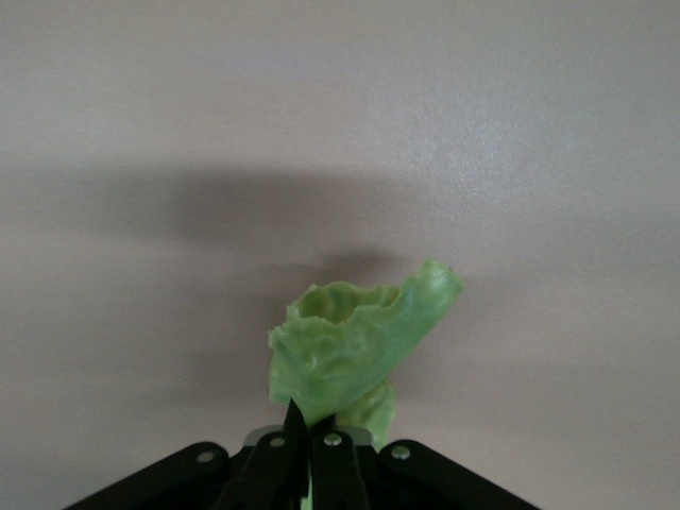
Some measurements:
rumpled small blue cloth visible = No.
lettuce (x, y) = x=356, y=340
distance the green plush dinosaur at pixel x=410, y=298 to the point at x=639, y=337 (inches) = Not in the image.
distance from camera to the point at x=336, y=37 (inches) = 6.5
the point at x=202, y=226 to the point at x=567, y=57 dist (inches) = 6.5
